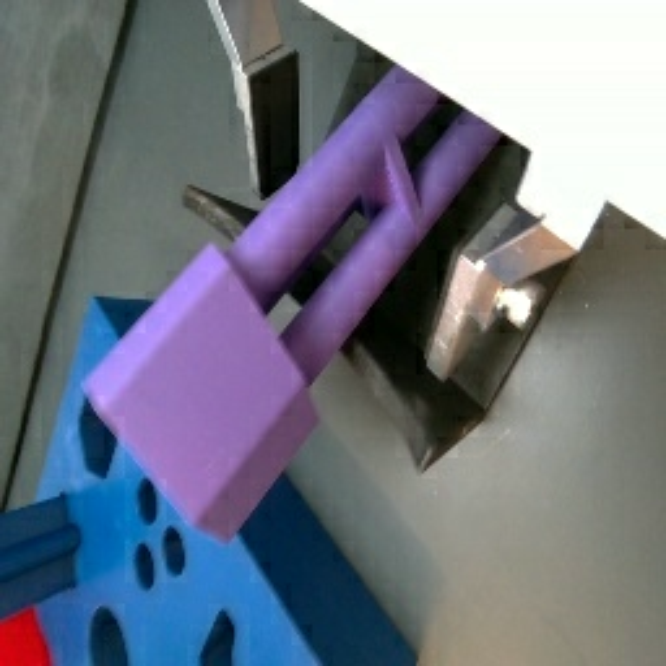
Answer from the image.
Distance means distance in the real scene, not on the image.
[request] Measure how far the point at (440,451) and the point at (378,212) are from each other.
[reply] around 6.6 cm
[request] Say how far the point at (212,232) is from the point at (524,628).
[reply] around 22.8 cm
[request] In three-dimensional space, how far apart are the point at (641,584) and the blue board at pixel (157,586)?
[reply] around 21.2 cm
